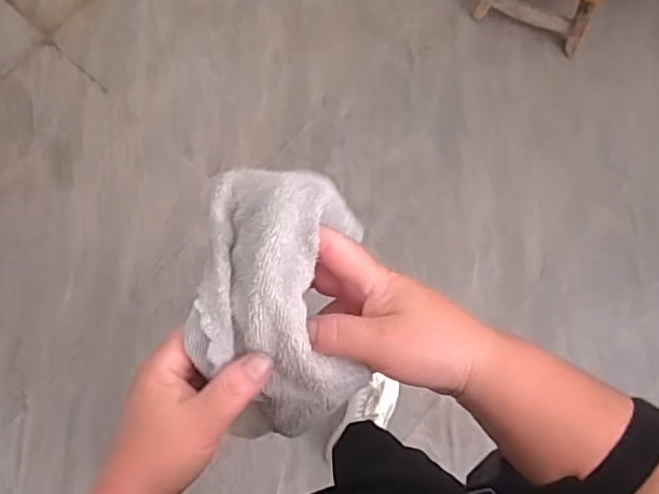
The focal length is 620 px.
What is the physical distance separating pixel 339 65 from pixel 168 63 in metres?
0.370

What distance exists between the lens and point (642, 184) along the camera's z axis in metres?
1.331

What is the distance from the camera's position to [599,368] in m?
1.191

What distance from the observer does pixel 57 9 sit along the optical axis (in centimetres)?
140.5

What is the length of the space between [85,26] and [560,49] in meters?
1.043

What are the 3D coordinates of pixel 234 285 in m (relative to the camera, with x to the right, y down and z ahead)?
(-0.054, 0.023, 0.342)

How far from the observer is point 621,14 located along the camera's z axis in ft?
4.749

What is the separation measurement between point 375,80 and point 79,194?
671mm

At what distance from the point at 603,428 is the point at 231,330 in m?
0.199

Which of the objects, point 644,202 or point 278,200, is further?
point 644,202

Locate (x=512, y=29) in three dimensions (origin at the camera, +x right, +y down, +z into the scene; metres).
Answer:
(0.393, -0.467, 1.466)

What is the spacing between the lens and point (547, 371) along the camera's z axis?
1.102 ft

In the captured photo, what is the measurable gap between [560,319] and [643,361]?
0.162m

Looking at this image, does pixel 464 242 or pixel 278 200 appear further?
pixel 464 242

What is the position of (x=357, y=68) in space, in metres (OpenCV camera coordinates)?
(0.052, -0.375, 1.397)

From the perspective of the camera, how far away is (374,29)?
1.423 m

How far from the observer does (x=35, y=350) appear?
3.819 feet

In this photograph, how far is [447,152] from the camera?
133.8 cm

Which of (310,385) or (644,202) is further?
(644,202)

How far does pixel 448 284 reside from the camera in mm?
1253

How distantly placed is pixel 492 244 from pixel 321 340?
1.001 metres
